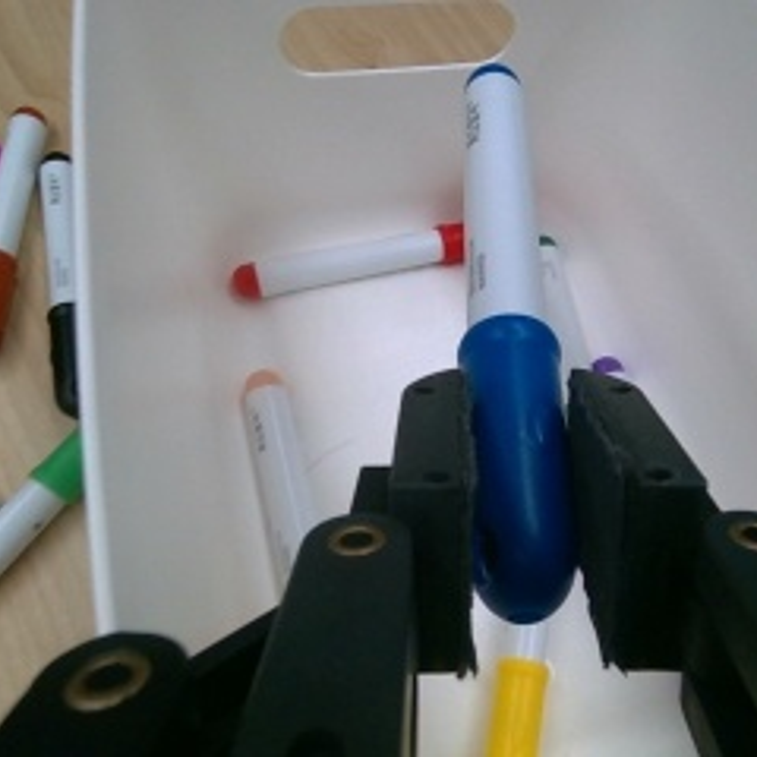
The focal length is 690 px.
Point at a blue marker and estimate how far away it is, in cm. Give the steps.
Pixel: (509, 345)
Edge pixels: (461, 347), (555, 340)
Size in pixels = sqrt((555 - 461)^2 + (347 - 340)^2) = 94 px
Physical size ≈ 1.8 cm
Depth = focal length * physical size / size in pixels = 690 * 1.8 / 94 = 13.2 cm
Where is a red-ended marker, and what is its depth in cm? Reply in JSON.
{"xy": [266, 275], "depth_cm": 27.8}
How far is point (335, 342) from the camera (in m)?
0.284
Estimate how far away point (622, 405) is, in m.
0.095
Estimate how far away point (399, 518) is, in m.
0.077
